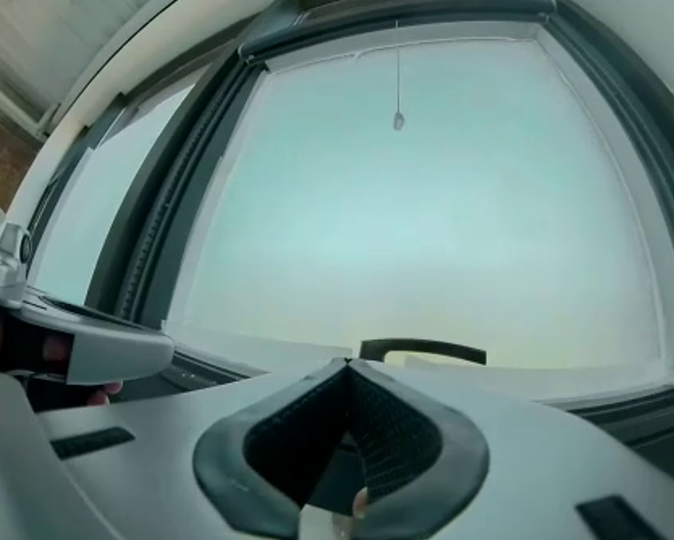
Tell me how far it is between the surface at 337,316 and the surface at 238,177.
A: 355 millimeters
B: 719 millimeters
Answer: A
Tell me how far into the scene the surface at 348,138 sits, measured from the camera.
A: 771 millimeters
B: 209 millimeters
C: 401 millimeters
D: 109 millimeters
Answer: C
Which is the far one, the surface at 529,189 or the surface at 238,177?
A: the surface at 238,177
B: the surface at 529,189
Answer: A
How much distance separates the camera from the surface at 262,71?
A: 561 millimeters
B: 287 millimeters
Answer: A
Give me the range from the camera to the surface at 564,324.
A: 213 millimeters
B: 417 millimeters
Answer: A
